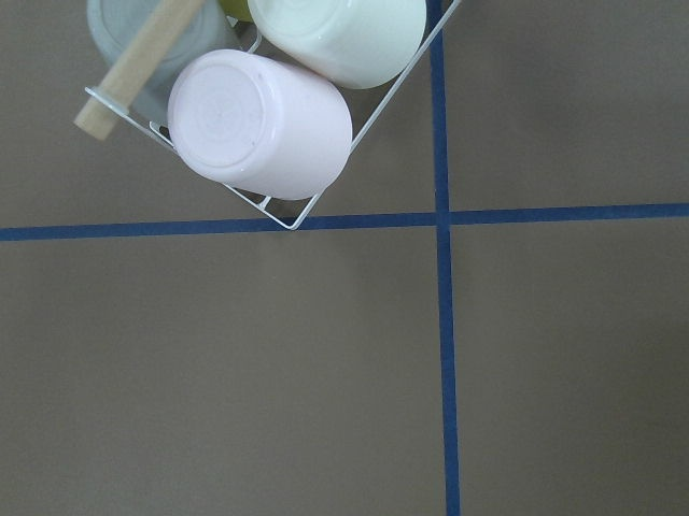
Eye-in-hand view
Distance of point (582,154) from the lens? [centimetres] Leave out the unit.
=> 36.5
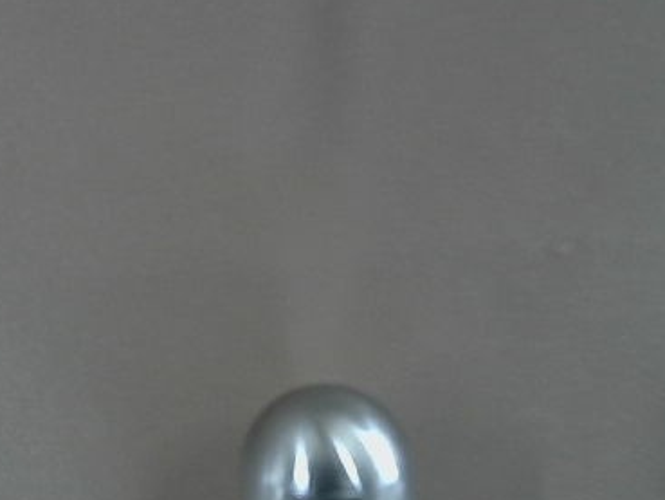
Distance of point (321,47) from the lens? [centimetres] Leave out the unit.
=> 12.9
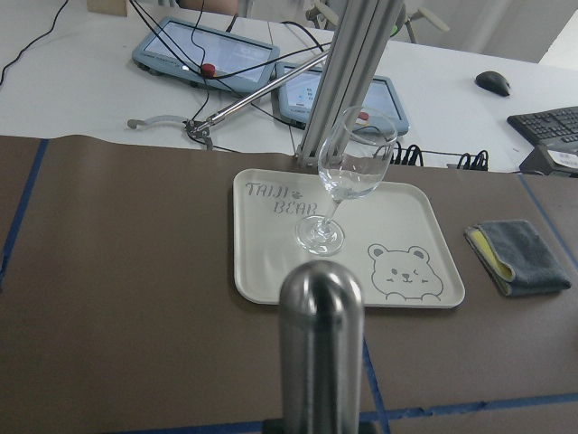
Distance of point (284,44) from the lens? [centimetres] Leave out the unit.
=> 112.9
